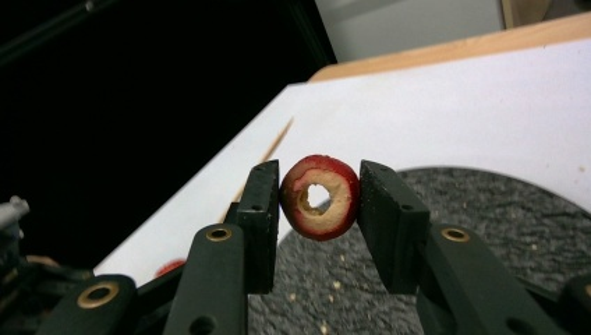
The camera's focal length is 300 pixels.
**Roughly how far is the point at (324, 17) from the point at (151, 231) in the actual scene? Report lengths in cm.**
152.9 centimetres.

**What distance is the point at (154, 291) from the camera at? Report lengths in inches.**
2.4 inches.

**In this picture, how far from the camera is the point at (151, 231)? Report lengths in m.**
0.444 metres.

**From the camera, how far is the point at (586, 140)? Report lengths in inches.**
7.8 inches.

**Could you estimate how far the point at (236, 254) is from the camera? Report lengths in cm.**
6.2 centimetres.

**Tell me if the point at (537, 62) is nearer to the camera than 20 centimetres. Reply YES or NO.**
NO.

